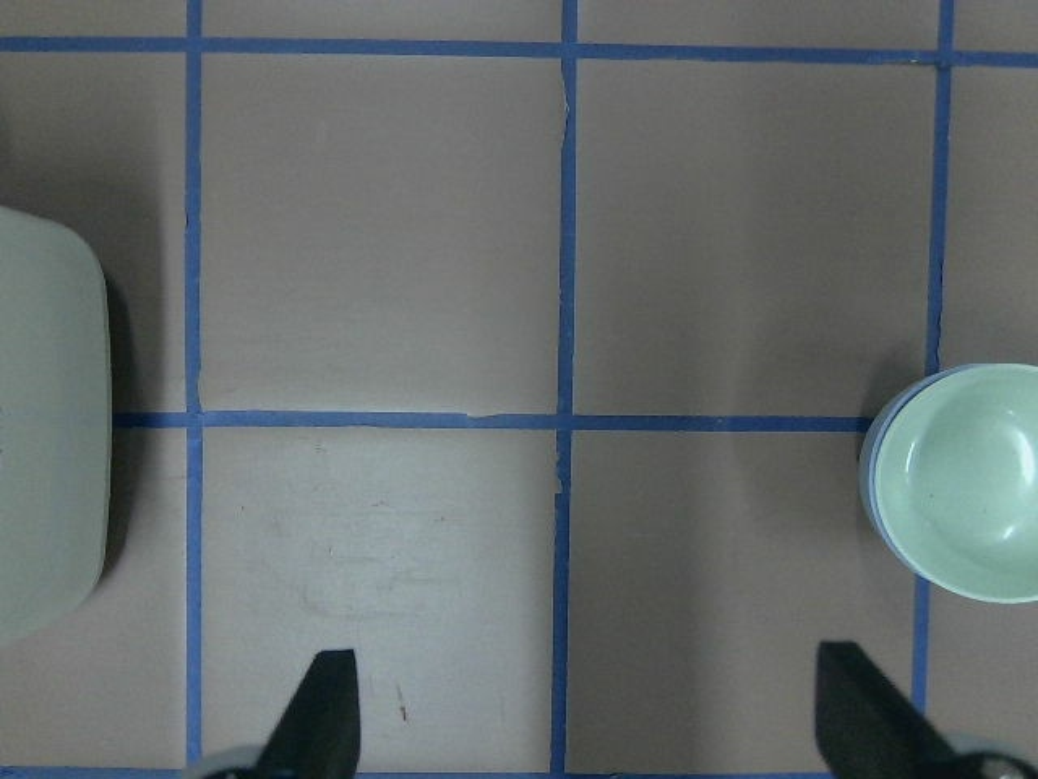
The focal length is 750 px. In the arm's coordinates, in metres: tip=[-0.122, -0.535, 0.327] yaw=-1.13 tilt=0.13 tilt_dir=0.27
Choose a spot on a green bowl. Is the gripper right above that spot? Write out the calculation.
Green bowl: pixel (972, 505)
Going straight down, the gripper lands at: (536, 485)
Offset right in the picture ≈ 0.280 m
Offset up in the picture ≈ -0.020 m
Picture right, in the arm's axes = (cos(yaw), sin(yaw)) = (cos(-1.13), sin(-1.13)) = (0.427, -0.904)
Picture up, in the arm's axes = (-sin(yaw), cos(yaw)) = (0.904, 0.427)
Move = offset right × picture right + offset up × picture up = 0.280 × (0.427, -0.904) + (-0.020) × (0.904, 0.427) = (0.101, -0.262) m
New position = tip + move = (-0.122, -0.535) + (0.101, -0.262) = (-0.021, -0.797) m
Distance to move = √(0.101² + (-0.262)²) = 0.281 m
Lined up (within 0.02 m)? 0.281 ≥ 0.02, so no
